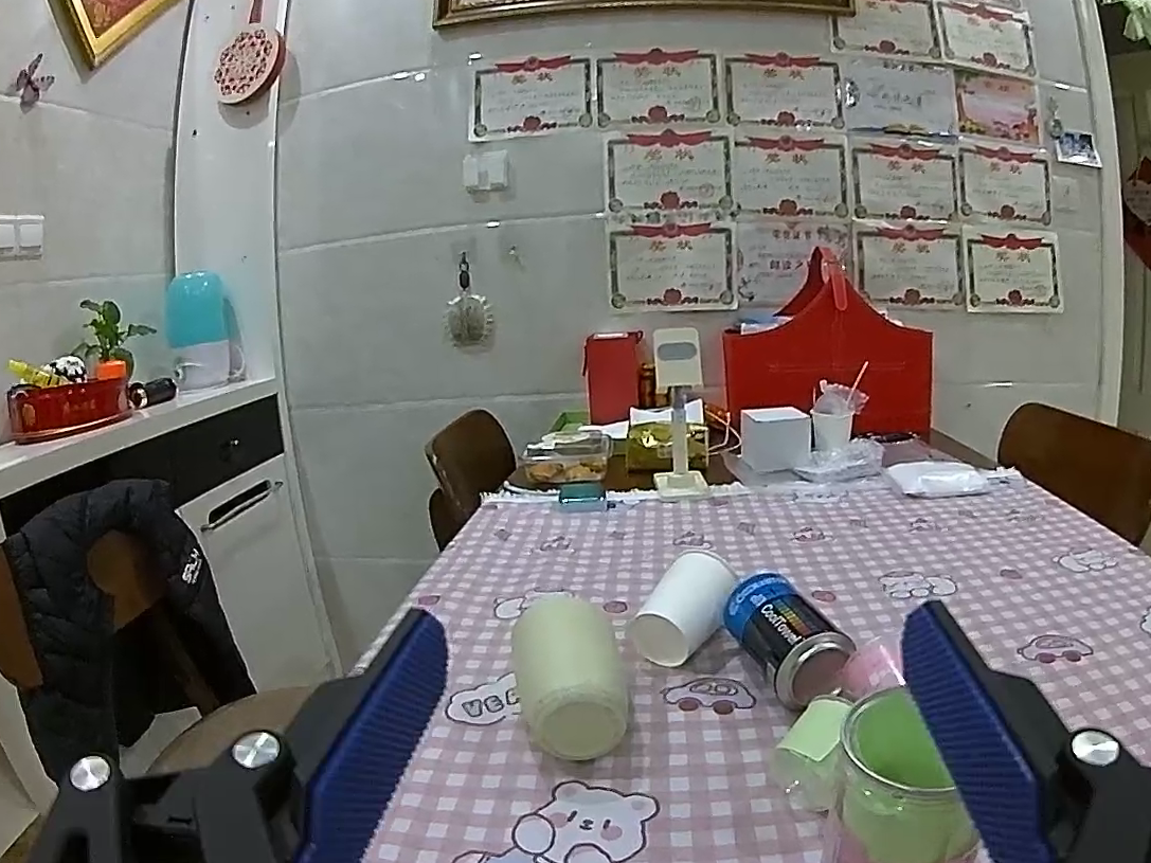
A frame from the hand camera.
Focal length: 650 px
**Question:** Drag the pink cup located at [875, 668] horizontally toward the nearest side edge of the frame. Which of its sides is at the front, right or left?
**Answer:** Right

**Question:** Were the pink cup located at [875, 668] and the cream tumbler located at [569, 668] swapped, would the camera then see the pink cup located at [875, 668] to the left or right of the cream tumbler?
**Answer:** Left

